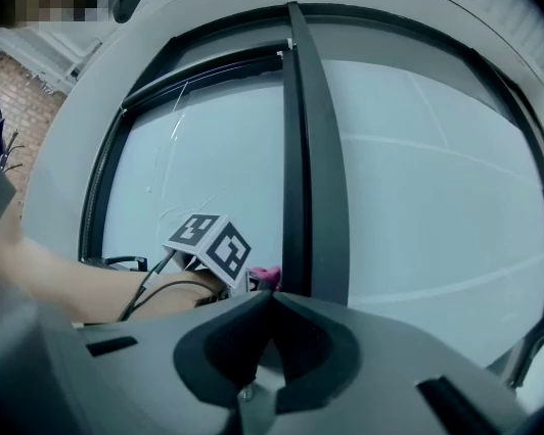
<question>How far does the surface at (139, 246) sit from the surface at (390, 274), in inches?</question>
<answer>27.6 inches</answer>
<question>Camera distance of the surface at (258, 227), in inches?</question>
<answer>14.3 inches</answer>
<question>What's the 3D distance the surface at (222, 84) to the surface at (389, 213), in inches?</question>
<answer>27.9 inches</answer>
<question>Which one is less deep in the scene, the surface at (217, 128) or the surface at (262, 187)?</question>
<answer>the surface at (262, 187)</answer>
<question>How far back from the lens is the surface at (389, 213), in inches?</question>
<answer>11.3 inches</answer>
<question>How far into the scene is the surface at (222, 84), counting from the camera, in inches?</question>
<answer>18.8 inches</answer>
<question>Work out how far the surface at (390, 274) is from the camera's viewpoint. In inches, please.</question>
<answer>10.5 inches</answer>
